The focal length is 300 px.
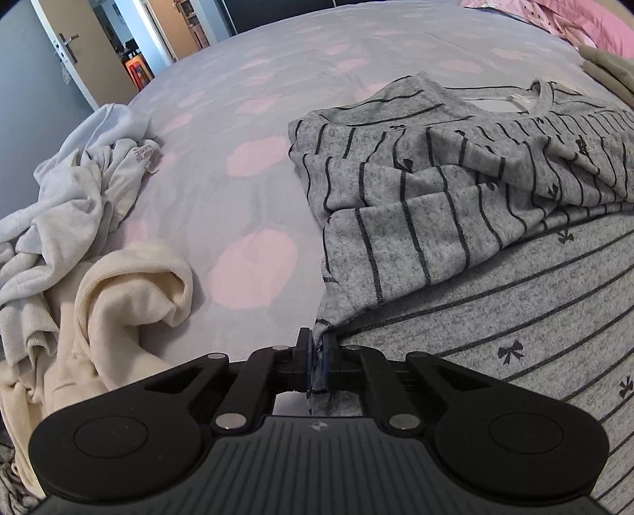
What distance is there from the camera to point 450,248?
16.2 cm

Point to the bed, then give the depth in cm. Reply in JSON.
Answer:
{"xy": [246, 99], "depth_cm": 42.5}

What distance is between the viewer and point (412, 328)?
157mm

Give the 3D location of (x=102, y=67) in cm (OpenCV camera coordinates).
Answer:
(-147.5, -133.3, 125.4)

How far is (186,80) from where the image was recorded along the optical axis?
0.677m

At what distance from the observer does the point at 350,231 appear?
0.565 feet

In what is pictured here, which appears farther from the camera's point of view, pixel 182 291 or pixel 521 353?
pixel 182 291

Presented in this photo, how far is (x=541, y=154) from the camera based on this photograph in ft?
0.536

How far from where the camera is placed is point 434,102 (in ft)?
0.874

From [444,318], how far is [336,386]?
0.286 feet

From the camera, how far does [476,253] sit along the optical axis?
0.159 metres

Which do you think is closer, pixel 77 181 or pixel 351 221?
pixel 351 221

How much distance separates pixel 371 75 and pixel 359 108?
160 millimetres

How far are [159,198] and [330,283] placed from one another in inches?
10.38

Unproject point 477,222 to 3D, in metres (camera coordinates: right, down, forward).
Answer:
(0.101, -0.026, 0.167)

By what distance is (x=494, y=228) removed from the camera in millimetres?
165

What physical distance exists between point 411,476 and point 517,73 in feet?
1.799

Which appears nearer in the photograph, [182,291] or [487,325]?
[487,325]
